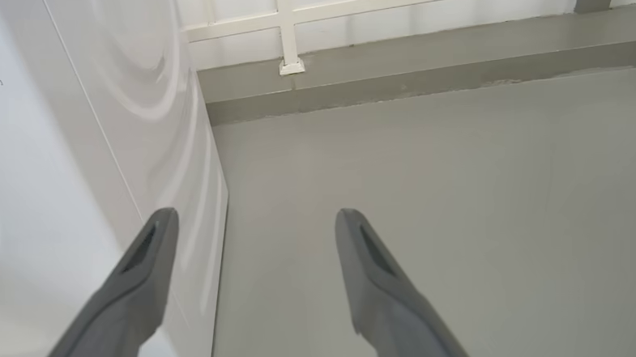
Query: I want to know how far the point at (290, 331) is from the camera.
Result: 56.0cm
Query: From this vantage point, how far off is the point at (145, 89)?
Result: 39.0cm
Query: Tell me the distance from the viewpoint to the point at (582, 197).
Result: 71.0cm
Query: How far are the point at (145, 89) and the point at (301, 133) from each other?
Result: 57.4cm
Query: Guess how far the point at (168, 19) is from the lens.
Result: 50.5cm
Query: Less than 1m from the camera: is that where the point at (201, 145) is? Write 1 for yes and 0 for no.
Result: 1
